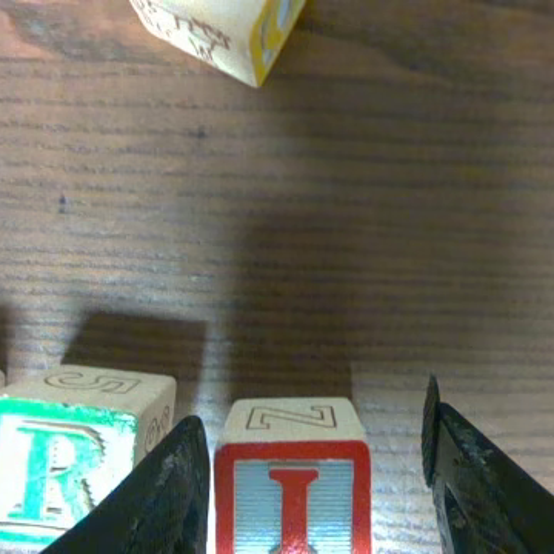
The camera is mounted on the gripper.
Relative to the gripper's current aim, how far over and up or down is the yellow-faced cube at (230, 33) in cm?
Left by 1.5 cm; up by 7.4 cm
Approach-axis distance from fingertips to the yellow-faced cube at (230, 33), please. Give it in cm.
3.5 cm
